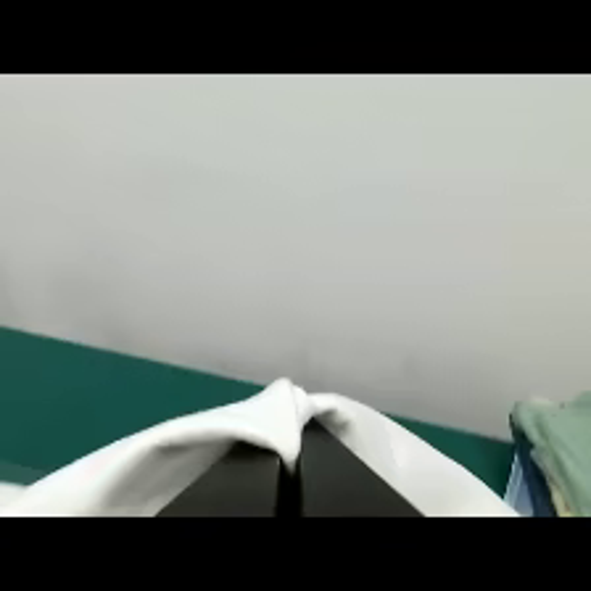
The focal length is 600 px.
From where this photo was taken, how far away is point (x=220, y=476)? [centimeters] 11.9
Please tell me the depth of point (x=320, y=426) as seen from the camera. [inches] 5.8
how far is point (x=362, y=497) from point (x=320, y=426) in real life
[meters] 0.038
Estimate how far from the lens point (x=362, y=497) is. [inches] 4.3
